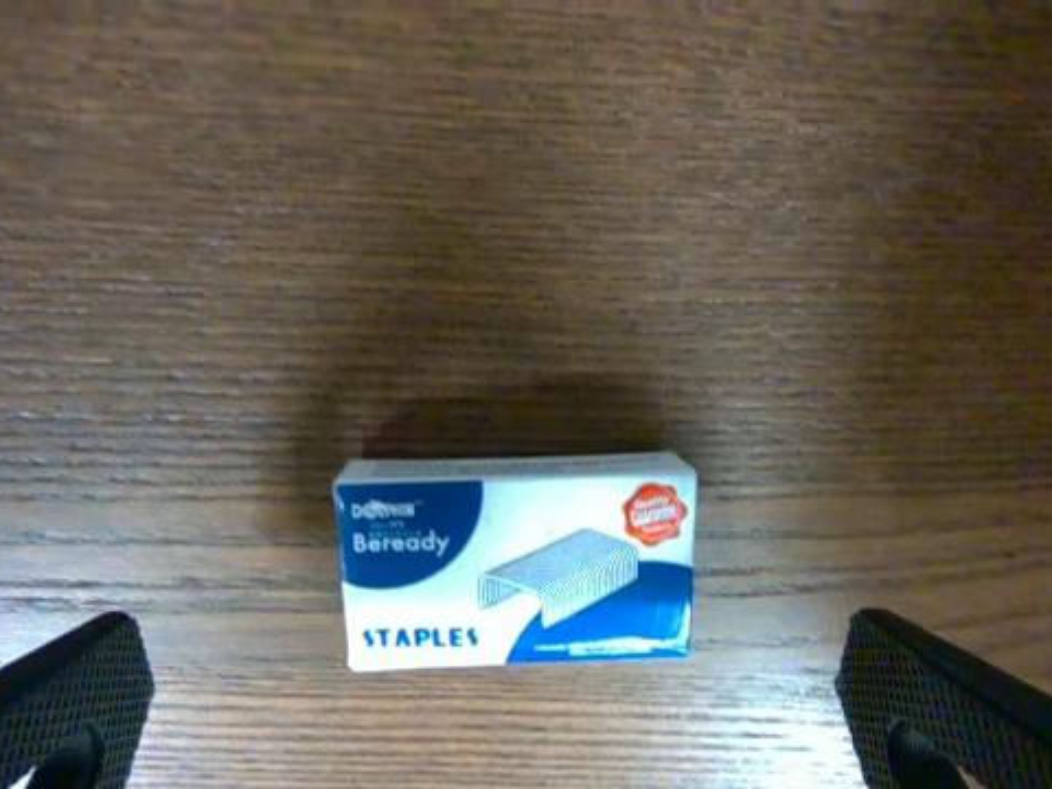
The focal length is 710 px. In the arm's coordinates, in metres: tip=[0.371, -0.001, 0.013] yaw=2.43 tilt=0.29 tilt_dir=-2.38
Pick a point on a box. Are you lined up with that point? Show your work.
Box: pixel (518, 557)
Spot straight below the gripper: (496, 618)
Error right in the picture ~ 0.003 m
Error up in the picture ~ 0.009 m
Picture right, in the arm's axes = (cos(yaw), sin(yaw)) = (cos(2.43), sin(2.43)) = (-0.757, 0.653)
Picture up, in the arm's axes = (-sin(yaw), cos(yaw)) = (-0.653, -0.757)
Move = error right * picture right + error up * picture up = 0.003 * (-0.757, 0.653) + 0.009 * (-0.653, -0.757) = (-0.008, -0.005) m
Goal = tip + move = (0.371, -0.001) + (-0.008, -0.005) = (0.363, -0.006) m
Length of the move = sqrt((-0.008)**2 + (-0.005)**2) = 0.009 m
Lined up (within 0.02 m)? 0.009 < 0.02, so yes
